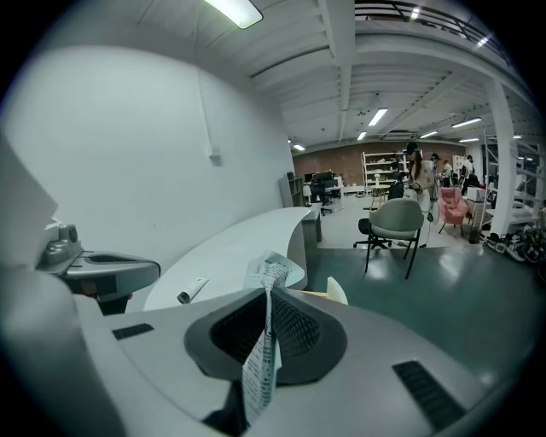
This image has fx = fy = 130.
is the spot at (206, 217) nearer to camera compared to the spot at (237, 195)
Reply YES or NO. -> YES
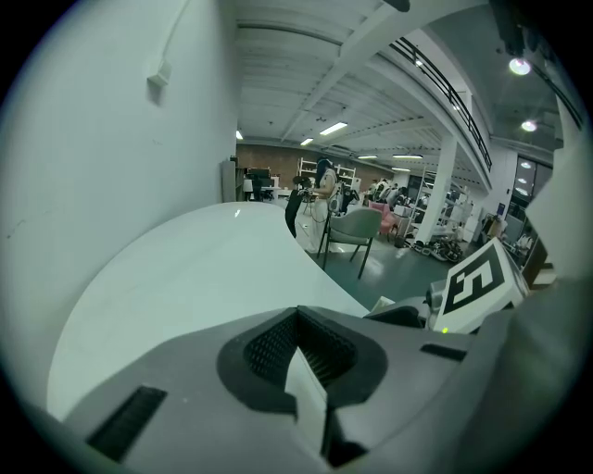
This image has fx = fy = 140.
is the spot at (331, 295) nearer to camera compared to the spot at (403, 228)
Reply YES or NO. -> YES
